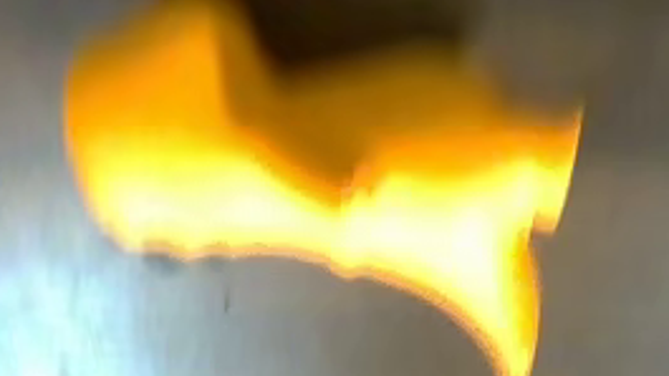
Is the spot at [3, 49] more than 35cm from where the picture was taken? no
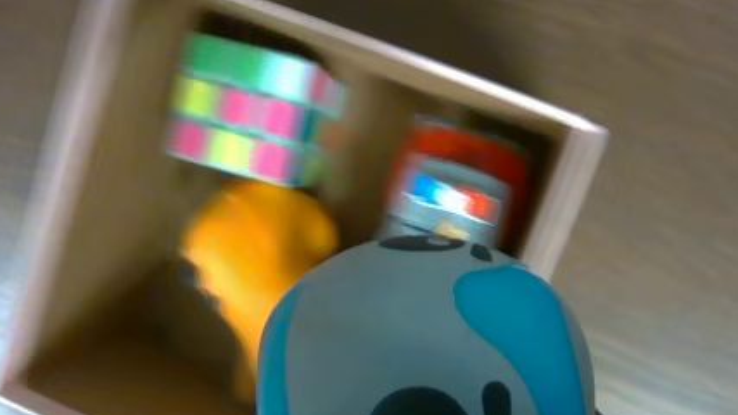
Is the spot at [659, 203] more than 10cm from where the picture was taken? yes
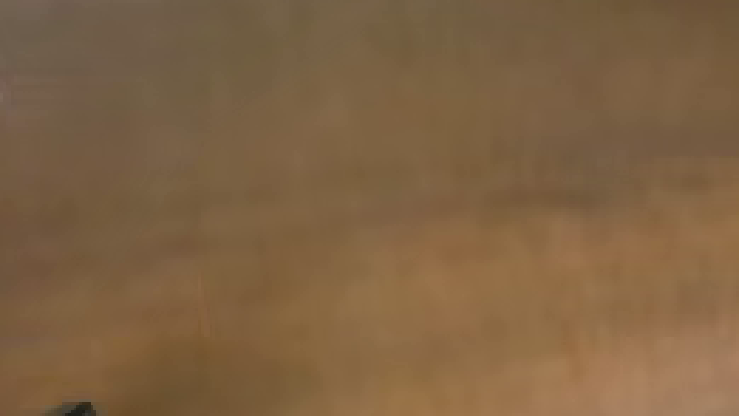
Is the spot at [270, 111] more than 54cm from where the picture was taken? no
